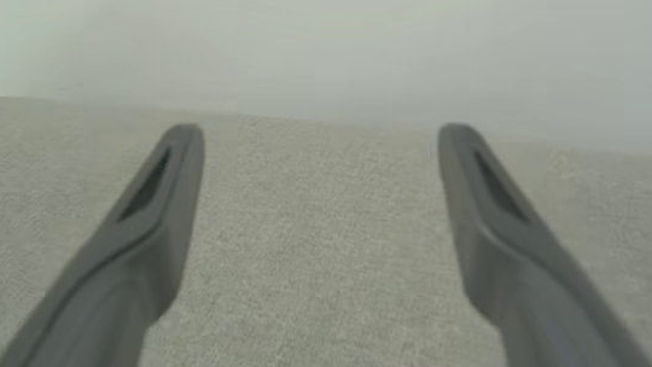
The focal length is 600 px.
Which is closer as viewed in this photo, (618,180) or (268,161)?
(618,180)

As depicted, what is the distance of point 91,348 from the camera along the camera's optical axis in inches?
2.74

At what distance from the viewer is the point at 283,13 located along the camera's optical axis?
619 millimetres

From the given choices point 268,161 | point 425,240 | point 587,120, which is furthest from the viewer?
point 587,120

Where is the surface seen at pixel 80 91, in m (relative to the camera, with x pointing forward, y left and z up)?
(0.804, 0.344, 0.130)

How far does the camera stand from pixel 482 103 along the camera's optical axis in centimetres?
59.8

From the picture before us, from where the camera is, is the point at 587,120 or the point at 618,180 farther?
the point at 587,120

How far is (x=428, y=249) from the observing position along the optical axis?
324 mm

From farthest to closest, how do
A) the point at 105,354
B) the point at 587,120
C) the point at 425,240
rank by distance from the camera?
the point at 587,120, the point at 425,240, the point at 105,354

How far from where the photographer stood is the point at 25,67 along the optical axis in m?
0.82

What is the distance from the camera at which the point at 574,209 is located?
0.34 meters

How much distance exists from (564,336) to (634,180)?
13.28 inches

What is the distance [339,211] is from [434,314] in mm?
94

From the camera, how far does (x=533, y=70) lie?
0.56m

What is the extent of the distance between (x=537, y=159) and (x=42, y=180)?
1.139 ft

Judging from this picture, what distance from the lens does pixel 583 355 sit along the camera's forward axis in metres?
0.07

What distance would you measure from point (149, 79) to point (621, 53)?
54.1 centimetres

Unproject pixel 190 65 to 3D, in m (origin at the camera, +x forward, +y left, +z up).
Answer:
(0.707, 0.167, 0.145)

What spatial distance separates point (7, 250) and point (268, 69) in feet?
1.24

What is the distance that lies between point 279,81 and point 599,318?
61.9 centimetres

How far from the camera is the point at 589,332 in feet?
0.23

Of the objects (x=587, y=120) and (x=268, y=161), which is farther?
(x=587, y=120)

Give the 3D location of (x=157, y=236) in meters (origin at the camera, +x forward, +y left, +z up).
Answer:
(0.083, 0.023, -0.007)
